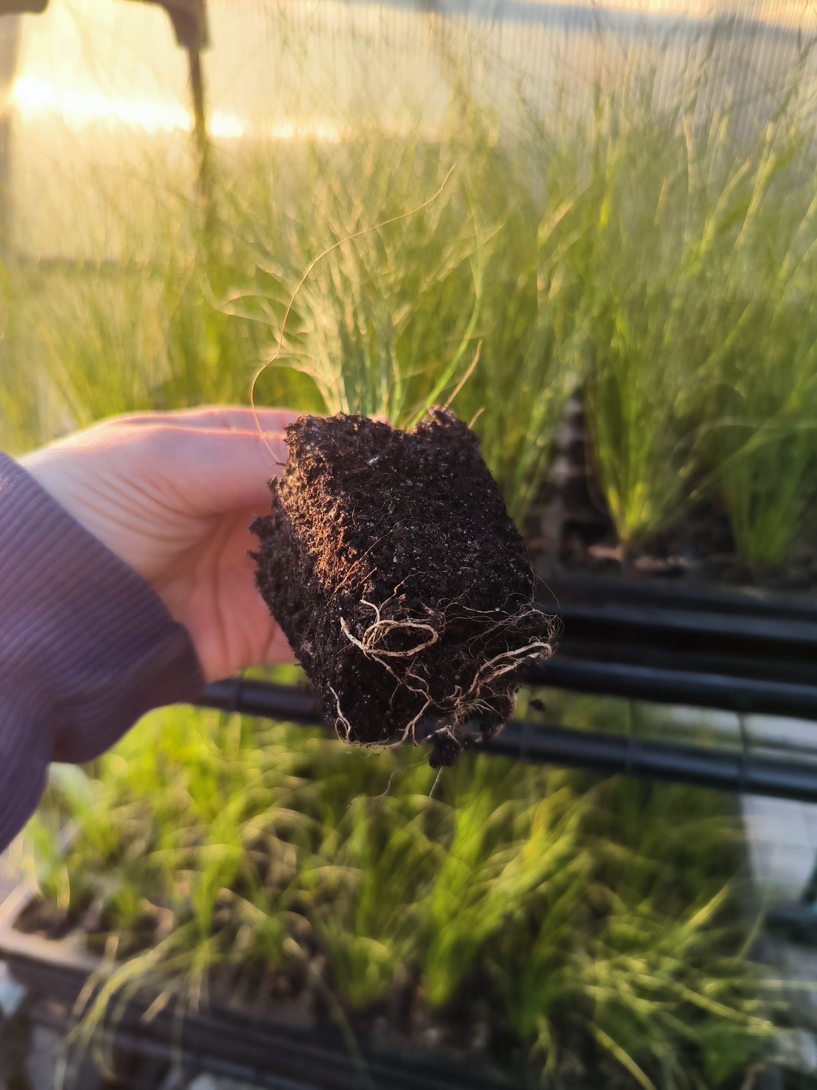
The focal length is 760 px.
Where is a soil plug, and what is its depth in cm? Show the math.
Position in the image: (401, 582)
Edges: (339, 415), (463, 745)
Size in the image = √((463 - 339)² + (745 - 415)²) = 353 px
Physical size ≈ 7.5 cm
Distance from the camera = focal length · physical size / size in the image = 760 · 7.5 / 353 = 16.1 cm
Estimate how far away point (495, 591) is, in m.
0.158
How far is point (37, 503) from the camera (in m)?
0.216
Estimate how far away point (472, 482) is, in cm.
17.7
